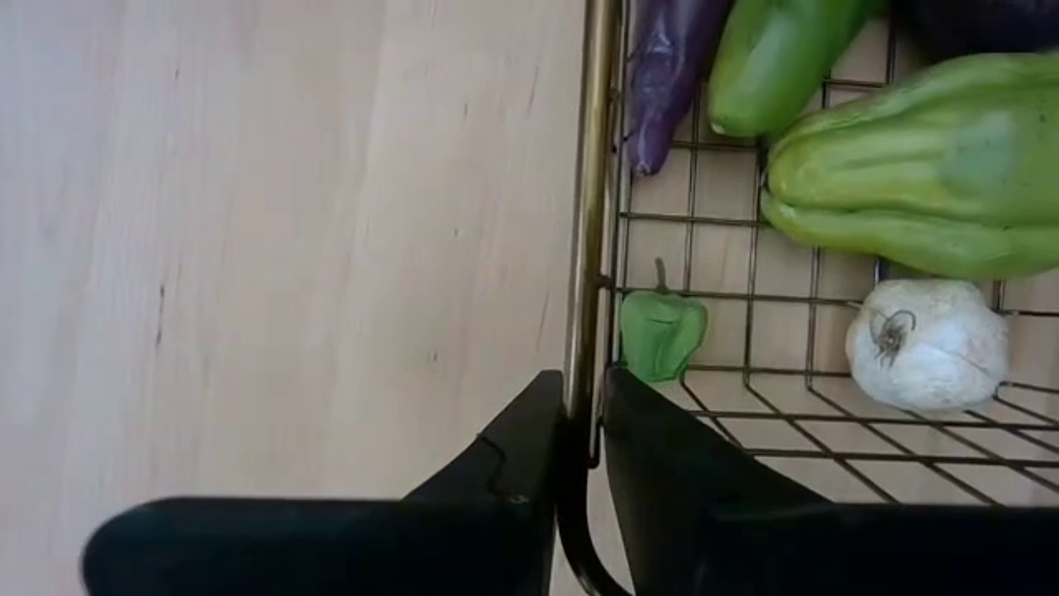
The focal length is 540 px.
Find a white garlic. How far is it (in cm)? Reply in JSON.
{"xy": [927, 345], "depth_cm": 17.2}
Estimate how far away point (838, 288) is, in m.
0.210
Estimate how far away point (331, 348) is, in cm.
19.9
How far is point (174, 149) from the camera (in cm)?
19.4
